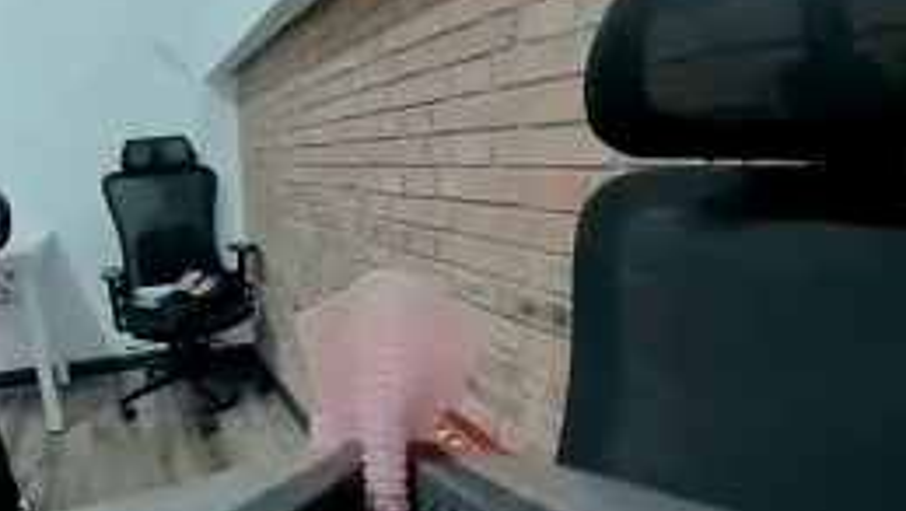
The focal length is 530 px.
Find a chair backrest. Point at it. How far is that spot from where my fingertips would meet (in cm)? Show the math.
Where the fingertips would meet: at (350, 433), depth ≈ 10.7 cm
Chair backrest: at (162, 190), depth ≈ 240.7 cm
Forward = object depth - fingertip depth = 240.7 - 10.7 = 230.0 cm
Right of the fingertips ≈ -104.2 cm
Down from the fingertips ≈ -2.0 cm
Distance = sqrt(forward^2 + right^2 + down^2) = sqrt(230.0^2 + (-104.2)^2 + (-2.0)^2) = 252.5 cm
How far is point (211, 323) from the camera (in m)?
2.068
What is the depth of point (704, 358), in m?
0.399
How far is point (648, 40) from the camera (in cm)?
39.8
